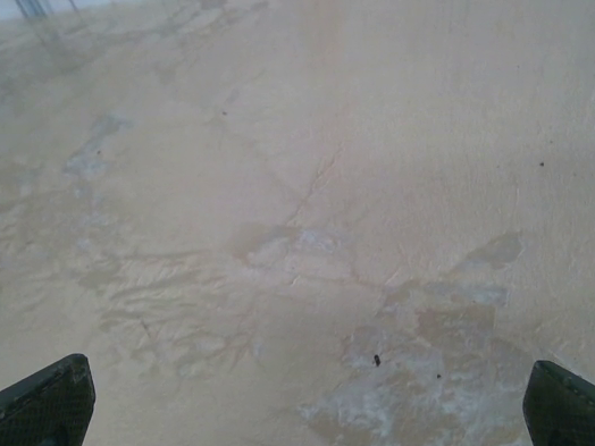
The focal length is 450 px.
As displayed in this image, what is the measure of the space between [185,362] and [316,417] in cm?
5.7

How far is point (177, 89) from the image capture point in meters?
0.311

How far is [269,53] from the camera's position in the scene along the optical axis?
0.321 m

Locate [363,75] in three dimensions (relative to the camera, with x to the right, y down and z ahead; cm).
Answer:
(4.3, -9.4, 28.7)

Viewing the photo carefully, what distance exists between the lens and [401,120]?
252 mm

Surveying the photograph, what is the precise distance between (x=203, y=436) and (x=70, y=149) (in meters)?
0.207

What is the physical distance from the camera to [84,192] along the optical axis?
0.254 m

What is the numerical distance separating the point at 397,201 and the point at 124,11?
33.6cm

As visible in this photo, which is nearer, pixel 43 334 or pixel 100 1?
pixel 43 334

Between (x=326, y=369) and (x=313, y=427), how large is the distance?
0.069 feet

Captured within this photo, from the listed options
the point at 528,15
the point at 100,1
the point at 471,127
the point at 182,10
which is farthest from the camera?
the point at 100,1

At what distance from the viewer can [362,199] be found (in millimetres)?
219

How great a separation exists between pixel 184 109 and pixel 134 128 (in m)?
0.034

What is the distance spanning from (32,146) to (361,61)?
8.75 inches

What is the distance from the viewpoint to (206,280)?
0.661ft

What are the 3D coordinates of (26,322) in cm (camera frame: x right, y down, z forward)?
(-12.2, 4.5, 20.2)

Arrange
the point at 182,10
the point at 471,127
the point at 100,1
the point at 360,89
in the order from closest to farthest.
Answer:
the point at 471,127 → the point at 360,89 → the point at 182,10 → the point at 100,1

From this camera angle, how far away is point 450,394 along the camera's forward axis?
0.503 feet

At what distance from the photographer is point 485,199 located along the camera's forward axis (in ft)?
0.678

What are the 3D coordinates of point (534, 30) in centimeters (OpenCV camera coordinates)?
(15.5, -12.7, 29.1)

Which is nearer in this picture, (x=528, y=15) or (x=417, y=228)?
(x=417, y=228)

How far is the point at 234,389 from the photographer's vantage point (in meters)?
0.167

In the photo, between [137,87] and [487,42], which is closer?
[487,42]
